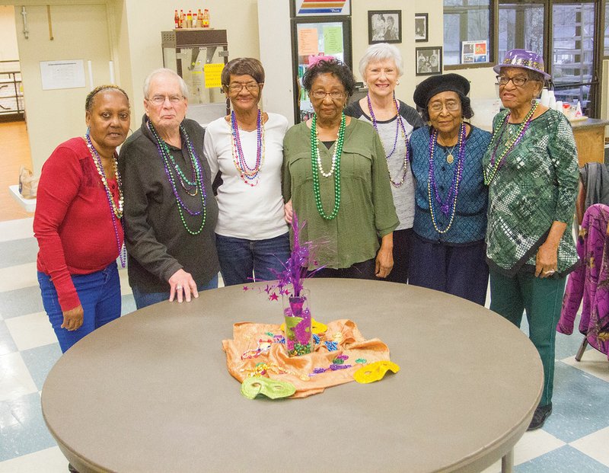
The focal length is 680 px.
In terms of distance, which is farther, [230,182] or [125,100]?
[230,182]

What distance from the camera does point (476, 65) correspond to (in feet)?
27.7

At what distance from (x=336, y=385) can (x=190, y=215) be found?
3.64 feet

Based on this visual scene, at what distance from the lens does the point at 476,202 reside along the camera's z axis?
9.24ft

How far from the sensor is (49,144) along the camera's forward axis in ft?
20.8

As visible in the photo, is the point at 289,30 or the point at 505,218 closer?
the point at 505,218

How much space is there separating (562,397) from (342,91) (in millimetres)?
1728

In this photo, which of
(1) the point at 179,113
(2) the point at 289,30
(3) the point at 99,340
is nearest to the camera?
(3) the point at 99,340

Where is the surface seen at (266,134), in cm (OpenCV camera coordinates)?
(-16, -44, 292)

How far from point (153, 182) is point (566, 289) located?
223 cm

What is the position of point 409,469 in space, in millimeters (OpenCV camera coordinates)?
(218, 482, 1400)

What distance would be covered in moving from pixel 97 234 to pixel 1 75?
15894mm

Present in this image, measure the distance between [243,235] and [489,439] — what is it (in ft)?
5.20

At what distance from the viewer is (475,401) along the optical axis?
167 centimetres

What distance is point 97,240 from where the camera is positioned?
243 centimetres

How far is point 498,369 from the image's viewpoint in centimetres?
182

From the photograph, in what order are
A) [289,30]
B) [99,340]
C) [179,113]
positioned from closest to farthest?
[99,340], [179,113], [289,30]

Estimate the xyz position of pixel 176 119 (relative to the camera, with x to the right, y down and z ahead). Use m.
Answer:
(-0.49, -0.44, 2.58)

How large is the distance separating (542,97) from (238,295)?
439cm

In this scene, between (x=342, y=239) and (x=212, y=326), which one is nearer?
(x=212, y=326)

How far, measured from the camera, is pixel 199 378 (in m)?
1.85

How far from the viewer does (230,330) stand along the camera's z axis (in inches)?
85.0

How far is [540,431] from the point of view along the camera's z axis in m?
2.84
